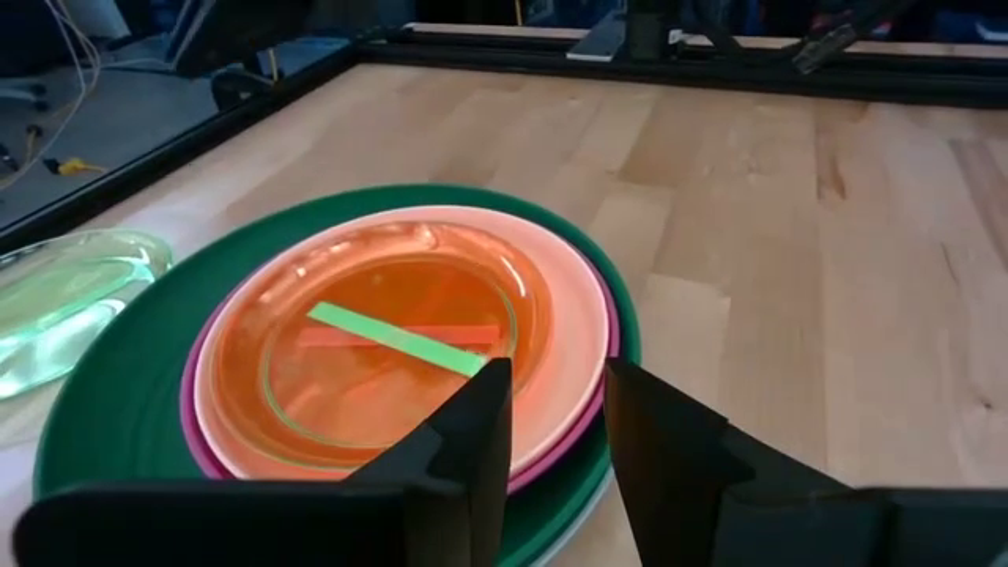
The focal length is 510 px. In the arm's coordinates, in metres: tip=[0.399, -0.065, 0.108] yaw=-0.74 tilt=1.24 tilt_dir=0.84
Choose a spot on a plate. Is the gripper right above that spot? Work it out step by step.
Plate: at (435, 277)
Going straight down, the gripper lands at: (549, 551)
Offset right in the picture ≈ -0.053 m
Offset up in the picture ≈ 0.143 m
Picture right, in the arm's axes = (cos(yaw), sin(yaw)) = (cos(-0.74), sin(-0.74)) = (0.738, -0.674)
Picture up, in the arm's axes = (-sin(yaw), cos(yaw)) = (0.674, 0.738)
Move = offset right · picture right + offset up · picture up = -0.053 · (0.738, -0.674) + 0.143 · (0.674, 0.738) = (0.057, 0.141) m
New position = tip + move = (0.399, -0.065) + (0.057, 0.141) = (0.456, 0.076) m
Length of the move = √(0.057² + 0.141²) = 0.152 m
Lined up (within 0.02 m)? 0.152 ≥ 0.02, so no
